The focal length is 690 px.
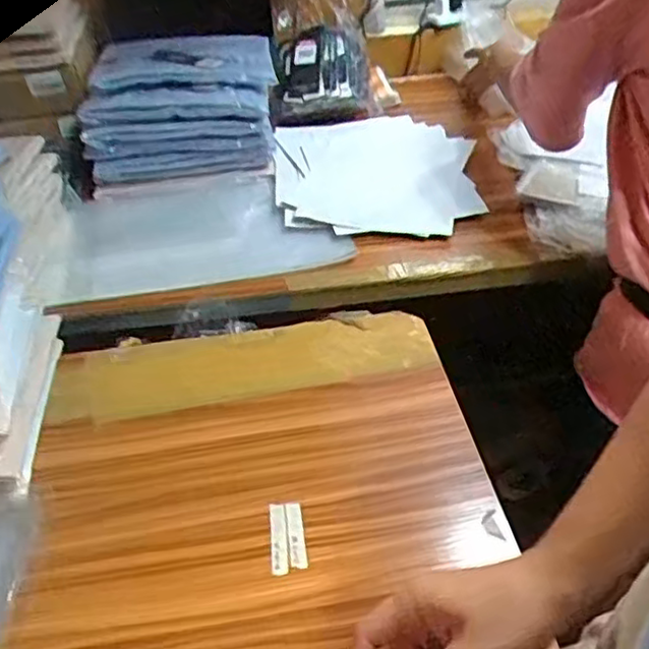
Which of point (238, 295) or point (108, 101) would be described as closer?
point (238, 295)

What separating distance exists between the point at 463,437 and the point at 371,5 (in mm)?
931

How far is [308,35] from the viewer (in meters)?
1.144

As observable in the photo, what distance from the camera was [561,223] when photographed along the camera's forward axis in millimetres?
862

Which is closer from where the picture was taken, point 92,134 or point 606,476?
point 606,476

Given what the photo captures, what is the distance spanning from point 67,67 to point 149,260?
321 millimetres

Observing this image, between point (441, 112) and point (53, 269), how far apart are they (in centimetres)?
68.6

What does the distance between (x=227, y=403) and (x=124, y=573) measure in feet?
0.616

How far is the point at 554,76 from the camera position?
2.359 ft

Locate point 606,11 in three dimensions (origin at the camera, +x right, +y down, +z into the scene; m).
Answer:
(0.256, -0.283, 0.627)

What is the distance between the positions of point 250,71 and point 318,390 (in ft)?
1.732

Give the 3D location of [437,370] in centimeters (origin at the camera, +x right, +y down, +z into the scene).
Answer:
(11.4, 4.7, 69.9)

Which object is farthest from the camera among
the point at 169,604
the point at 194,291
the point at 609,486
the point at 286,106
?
the point at 286,106

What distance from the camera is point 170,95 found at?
2.984ft

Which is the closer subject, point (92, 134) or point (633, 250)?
point (633, 250)

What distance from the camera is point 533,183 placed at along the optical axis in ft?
3.078

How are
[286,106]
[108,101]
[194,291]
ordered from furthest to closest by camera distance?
1. [286,106]
2. [108,101]
3. [194,291]

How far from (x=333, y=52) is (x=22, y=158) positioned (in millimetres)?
533

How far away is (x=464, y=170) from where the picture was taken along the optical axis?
98.2 centimetres

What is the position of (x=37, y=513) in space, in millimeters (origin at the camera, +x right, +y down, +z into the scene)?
(-238, 157, 574)

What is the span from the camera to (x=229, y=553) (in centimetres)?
54.9

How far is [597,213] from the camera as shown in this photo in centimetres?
85.9

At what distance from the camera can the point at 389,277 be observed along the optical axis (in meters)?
0.827
